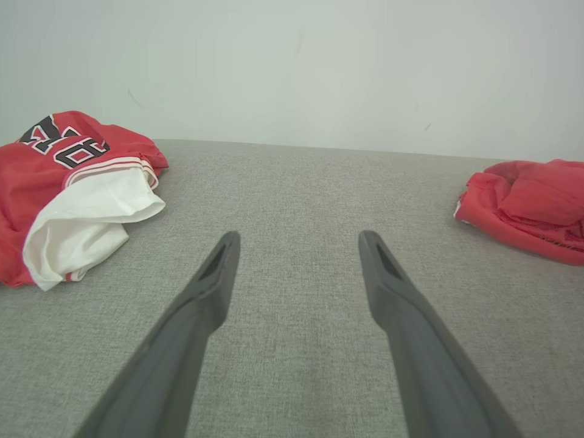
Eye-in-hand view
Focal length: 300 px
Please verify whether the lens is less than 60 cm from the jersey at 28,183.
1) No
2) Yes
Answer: 2
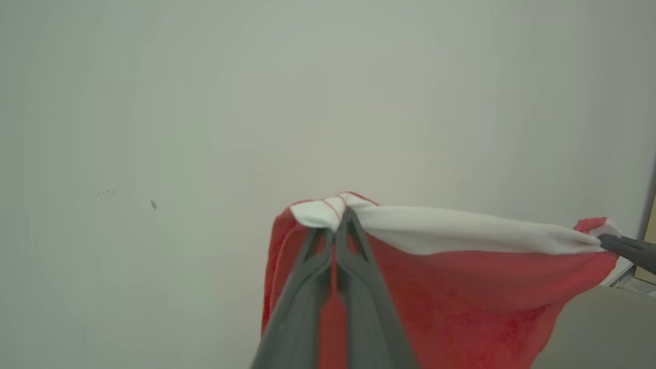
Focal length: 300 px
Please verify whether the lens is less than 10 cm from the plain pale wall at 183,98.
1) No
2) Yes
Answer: 1
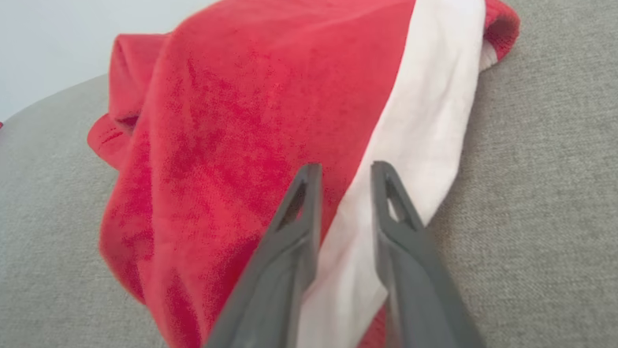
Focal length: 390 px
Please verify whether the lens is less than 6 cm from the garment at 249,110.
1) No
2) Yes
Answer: 1
